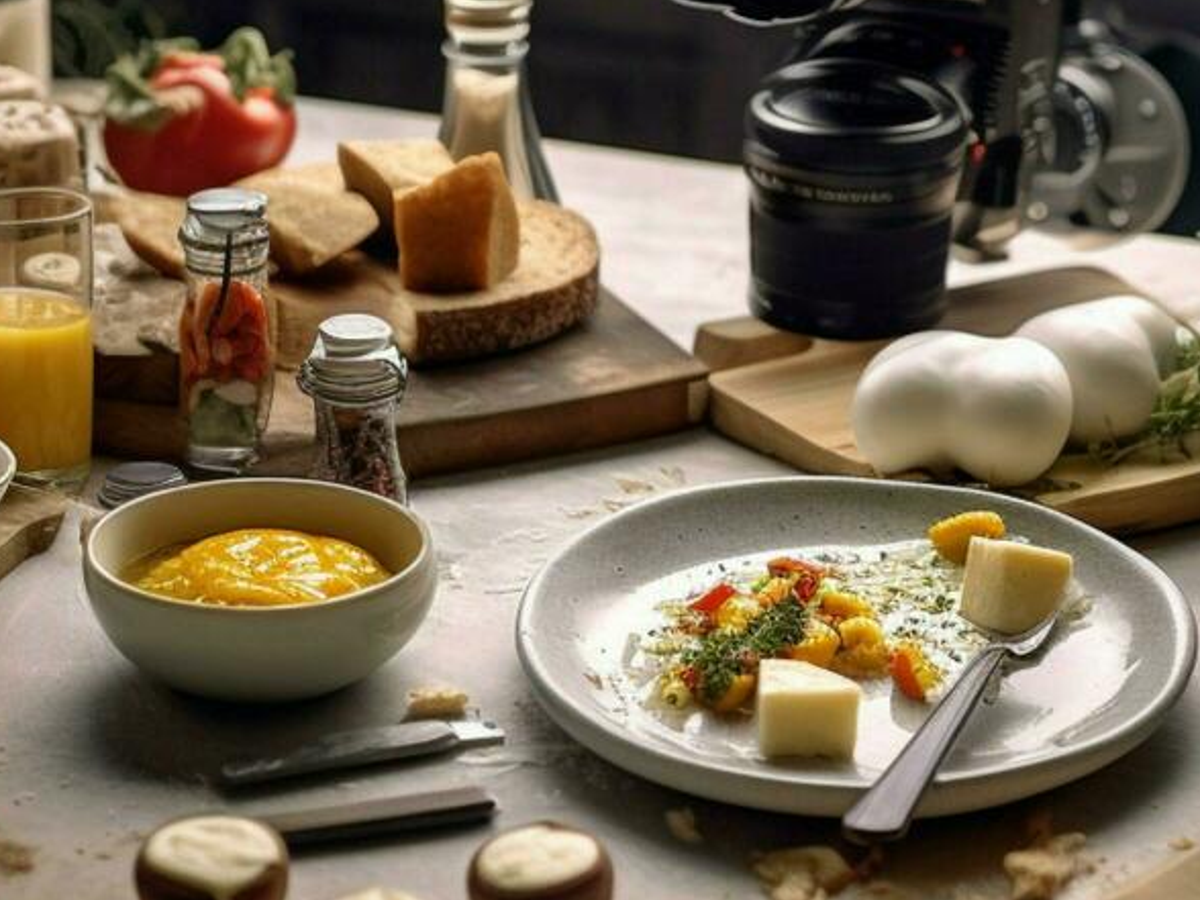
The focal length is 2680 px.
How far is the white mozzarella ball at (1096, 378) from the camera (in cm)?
141.9
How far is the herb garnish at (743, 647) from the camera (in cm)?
116.6
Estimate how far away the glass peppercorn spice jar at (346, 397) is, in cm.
130.8
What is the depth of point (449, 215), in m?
1.528
